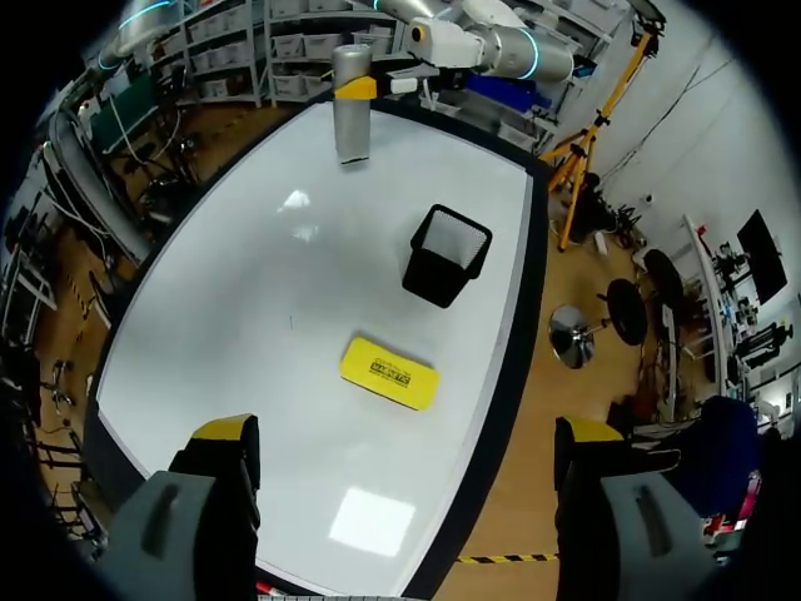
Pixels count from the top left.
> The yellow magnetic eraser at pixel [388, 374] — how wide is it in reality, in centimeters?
4.8 centimeters or so.
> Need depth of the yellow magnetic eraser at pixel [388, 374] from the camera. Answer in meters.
Looks like 0.283 meters.
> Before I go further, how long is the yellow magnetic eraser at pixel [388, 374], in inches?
4.3 inches, roughly.
